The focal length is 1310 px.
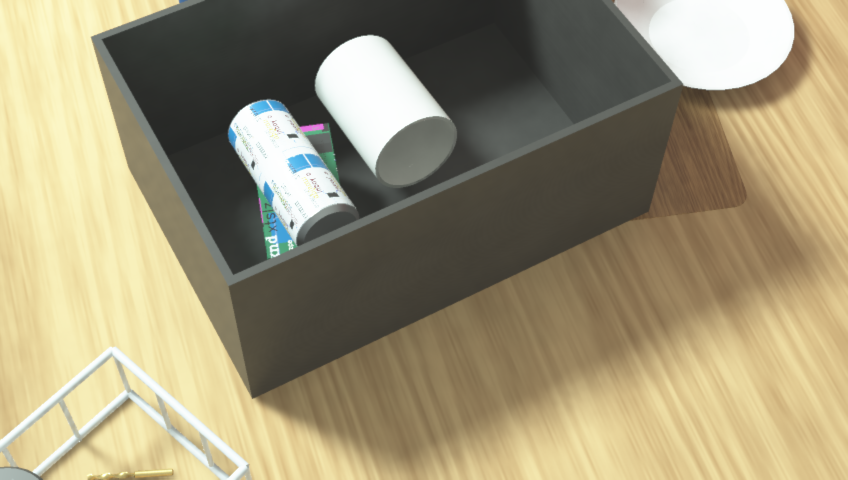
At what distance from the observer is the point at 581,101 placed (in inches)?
45.58

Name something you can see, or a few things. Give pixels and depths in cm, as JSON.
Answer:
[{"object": "can", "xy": [289, 172], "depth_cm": 99.3}, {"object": "mug", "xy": [384, 109], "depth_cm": 105.3}]

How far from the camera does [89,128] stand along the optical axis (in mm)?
1186

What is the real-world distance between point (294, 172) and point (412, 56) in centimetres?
28.5

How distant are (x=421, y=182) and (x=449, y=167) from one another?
0.098ft

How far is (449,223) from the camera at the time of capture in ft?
3.22

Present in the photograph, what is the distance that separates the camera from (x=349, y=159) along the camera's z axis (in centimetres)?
116.5

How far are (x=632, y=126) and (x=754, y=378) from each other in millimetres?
229

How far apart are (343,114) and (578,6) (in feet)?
0.71

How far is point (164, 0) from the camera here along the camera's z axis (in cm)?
127.5

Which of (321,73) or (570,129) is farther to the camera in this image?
(321,73)

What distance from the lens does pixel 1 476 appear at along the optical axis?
32.92 inches

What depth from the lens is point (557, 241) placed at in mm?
1096

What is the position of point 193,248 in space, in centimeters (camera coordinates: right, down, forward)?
(-17.3, 0.6, 98.1)

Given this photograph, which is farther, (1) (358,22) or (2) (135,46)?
(1) (358,22)

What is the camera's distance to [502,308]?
42.76 inches

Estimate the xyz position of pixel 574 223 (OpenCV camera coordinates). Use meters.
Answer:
(0.125, -0.014, 1.087)

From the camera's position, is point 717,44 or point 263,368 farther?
point 717,44
